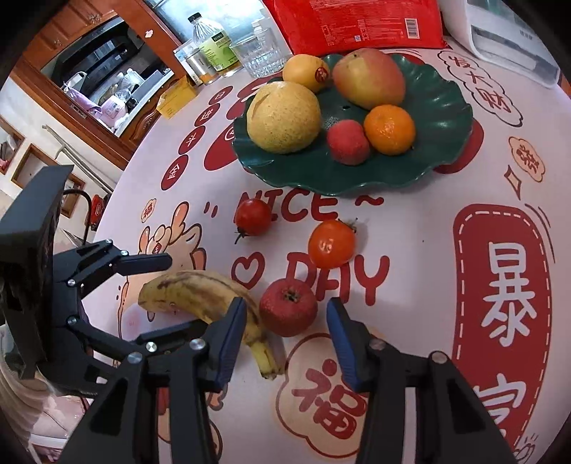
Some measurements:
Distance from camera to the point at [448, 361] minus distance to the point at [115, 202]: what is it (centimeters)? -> -31 cm
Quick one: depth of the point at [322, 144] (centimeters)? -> 17 cm
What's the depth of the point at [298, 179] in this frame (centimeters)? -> 15 cm
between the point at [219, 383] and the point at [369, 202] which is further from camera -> the point at [369, 202]
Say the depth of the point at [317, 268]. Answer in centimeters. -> 14 cm
